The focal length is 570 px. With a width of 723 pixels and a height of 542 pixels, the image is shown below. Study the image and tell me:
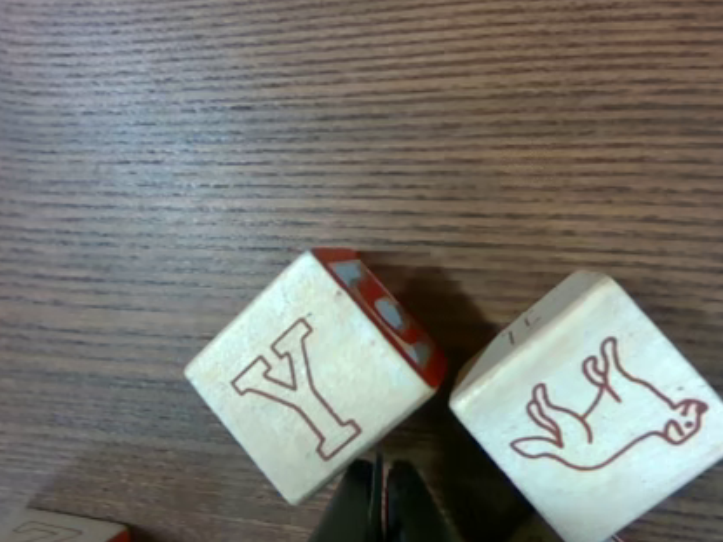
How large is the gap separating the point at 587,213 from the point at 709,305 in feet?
0.092

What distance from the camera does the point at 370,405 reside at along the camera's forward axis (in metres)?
0.087

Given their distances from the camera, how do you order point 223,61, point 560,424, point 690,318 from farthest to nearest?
point 223,61 > point 690,318 > point 560,424

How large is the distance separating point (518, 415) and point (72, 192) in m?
0.112

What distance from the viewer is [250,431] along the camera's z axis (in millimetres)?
92

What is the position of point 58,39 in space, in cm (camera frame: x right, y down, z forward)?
(-7.1, -5.4, 13.4)

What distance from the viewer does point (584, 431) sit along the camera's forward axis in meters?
0.079

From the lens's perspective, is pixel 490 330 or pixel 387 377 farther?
pixel 490 330

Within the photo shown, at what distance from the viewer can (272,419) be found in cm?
9.1

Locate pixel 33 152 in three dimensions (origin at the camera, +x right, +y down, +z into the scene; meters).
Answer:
(-0.078, -0.028, 0.137)

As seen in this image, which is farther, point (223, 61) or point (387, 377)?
point (223, 61)

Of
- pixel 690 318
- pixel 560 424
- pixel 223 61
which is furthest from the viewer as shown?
pixel 223 61

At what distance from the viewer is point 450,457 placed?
11.5 cm

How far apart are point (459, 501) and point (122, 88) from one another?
0.383 ft

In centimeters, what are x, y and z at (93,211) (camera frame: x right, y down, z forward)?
(-6.2, -1.4, 13.4)

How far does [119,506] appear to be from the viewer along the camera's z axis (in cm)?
13.5

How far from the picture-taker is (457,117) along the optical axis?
0.112 meters

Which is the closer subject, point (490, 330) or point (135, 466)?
point (490, 330)

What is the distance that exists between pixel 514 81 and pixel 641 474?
74 millimetres

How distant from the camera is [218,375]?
0.093 m

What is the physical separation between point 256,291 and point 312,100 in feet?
0.140

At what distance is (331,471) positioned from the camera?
89 mm

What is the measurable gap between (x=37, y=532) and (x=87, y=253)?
6.4 cm
